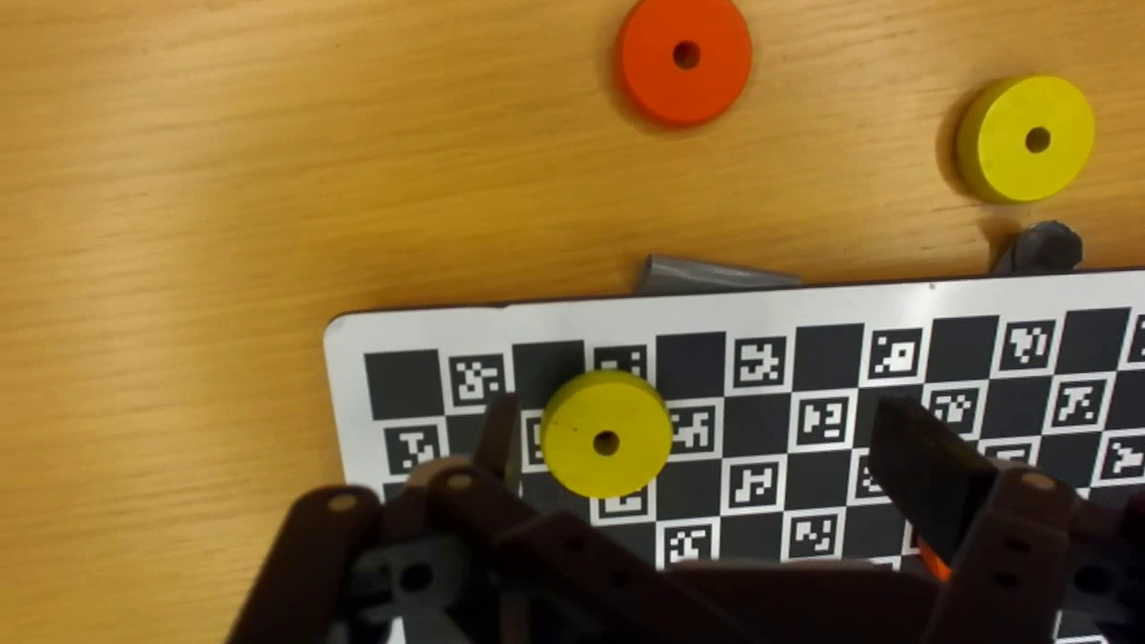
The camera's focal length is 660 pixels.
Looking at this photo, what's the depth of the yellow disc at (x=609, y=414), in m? roughly 0.178 m
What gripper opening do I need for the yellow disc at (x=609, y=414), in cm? roughly 3.7 cm
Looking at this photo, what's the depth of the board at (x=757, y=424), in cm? roughly 19.3 cm
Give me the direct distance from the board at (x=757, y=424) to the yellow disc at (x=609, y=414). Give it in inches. roughly 1.8 in
